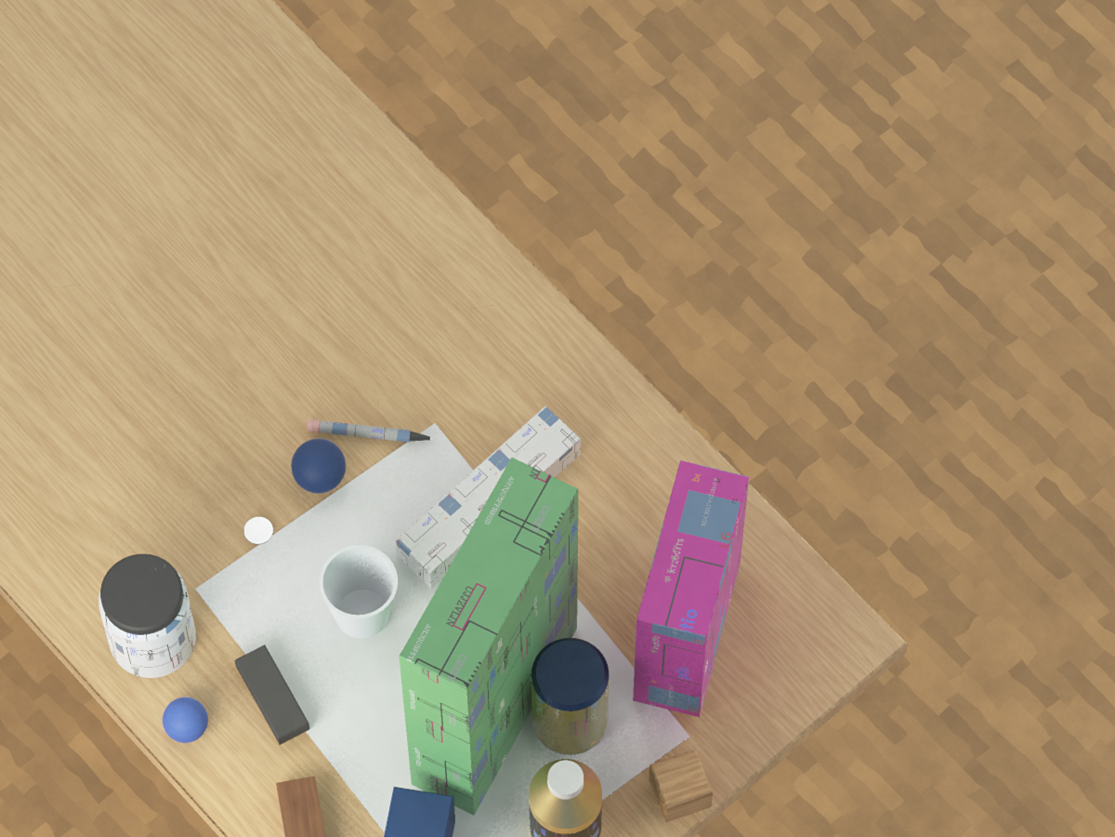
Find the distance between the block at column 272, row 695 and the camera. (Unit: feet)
12.4 ft
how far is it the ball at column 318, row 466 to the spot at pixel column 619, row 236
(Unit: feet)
3.0 ft
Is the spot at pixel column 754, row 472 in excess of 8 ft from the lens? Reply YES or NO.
YES
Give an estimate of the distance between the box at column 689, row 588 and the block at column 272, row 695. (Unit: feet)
1.3 ft
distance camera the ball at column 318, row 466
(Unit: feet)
12.6 ft
